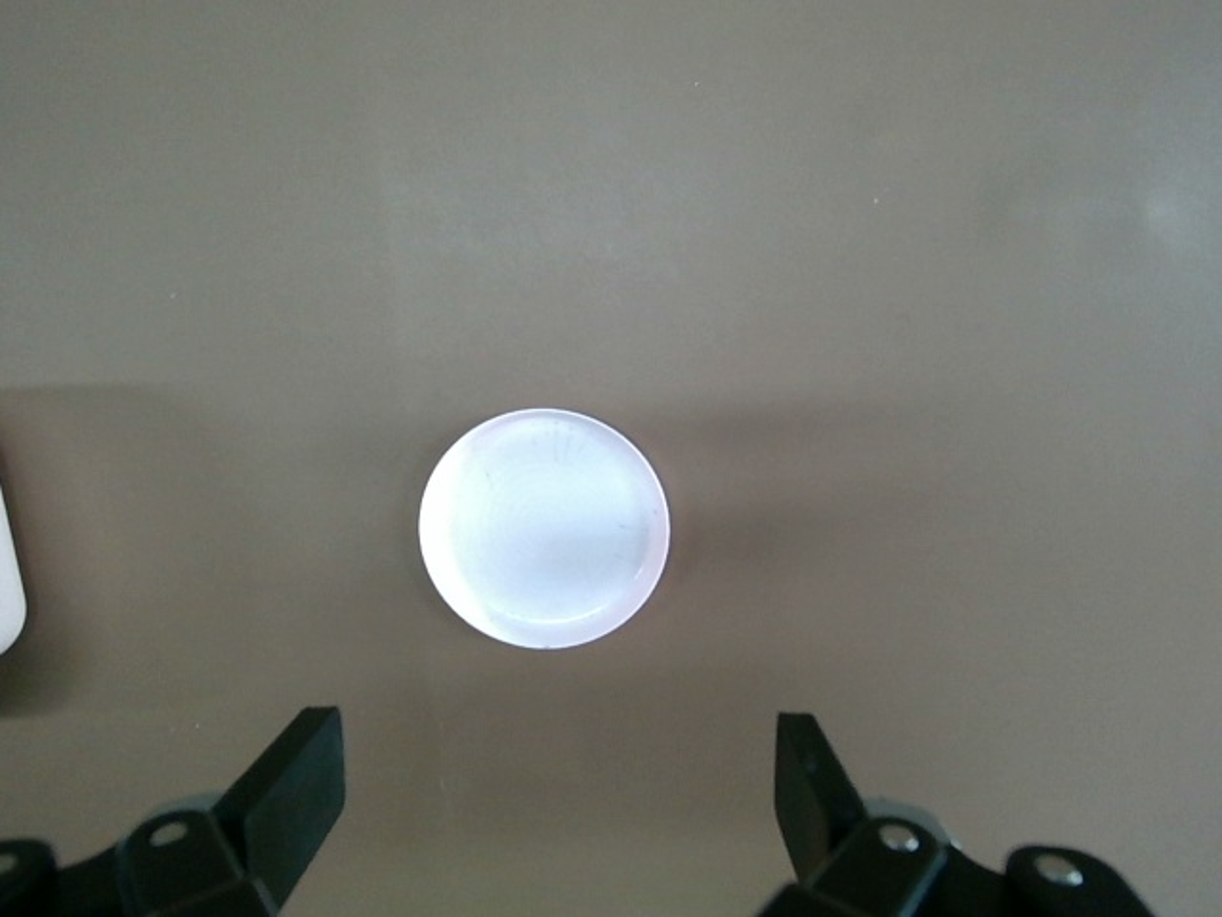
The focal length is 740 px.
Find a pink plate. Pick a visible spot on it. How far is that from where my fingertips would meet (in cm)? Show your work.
Where the fingertips would meet: at (567, 731), depth ≈ 16.4 cm
Pink plate: at (545, 530), depth ≈ 56.2 cm
Forward = object depth − fingertip depth = 56.2 − 16.4 = 39.8 cm
Right of the fingertips ≈ -4.3 cm
Down from the fingertips ≈ -0.8 cm
Straight-line distance = √(forward² + right² + down²) = √(39.8² + (-4.3)² + (-0.8)²) = 40.0 cm
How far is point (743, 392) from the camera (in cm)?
54.7
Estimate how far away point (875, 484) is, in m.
0.563
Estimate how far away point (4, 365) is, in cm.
53.3
